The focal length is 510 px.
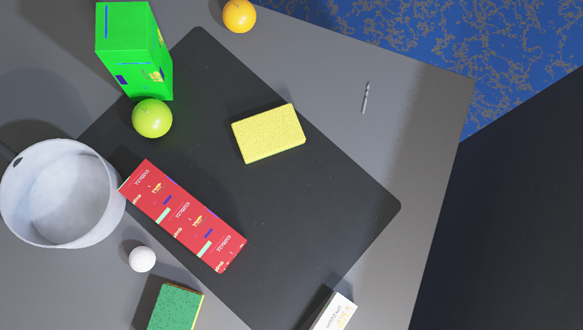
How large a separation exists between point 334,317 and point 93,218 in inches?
17.28

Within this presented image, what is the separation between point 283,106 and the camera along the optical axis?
2.971ft

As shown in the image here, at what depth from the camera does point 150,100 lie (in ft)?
2.828

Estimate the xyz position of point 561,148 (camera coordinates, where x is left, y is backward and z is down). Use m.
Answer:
(-0.428, -0.805, -0.027)

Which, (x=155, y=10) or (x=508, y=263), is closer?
(x=508, y=263)

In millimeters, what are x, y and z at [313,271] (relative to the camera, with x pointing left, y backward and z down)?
(-39, -875, 183)

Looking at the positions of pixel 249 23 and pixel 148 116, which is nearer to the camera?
pixel 148 116

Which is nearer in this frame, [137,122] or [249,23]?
[137,122]

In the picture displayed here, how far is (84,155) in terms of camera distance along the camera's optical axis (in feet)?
2.909

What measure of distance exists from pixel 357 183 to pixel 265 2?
1192 millimetres

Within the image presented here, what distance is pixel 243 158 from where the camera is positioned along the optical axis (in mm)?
887

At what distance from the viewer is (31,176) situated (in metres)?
0.854

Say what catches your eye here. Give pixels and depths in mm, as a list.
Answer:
- pot (60, 194): 870 mm
- box (133, 49): 708 mm
- ball (141, 258): 821 mm

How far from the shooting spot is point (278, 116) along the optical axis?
0.901 m

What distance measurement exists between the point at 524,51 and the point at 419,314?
3.975ft

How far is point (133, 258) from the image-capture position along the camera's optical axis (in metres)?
0.822

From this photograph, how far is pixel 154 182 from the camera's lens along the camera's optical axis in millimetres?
819

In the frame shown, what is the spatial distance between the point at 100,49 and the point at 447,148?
24.15 inches
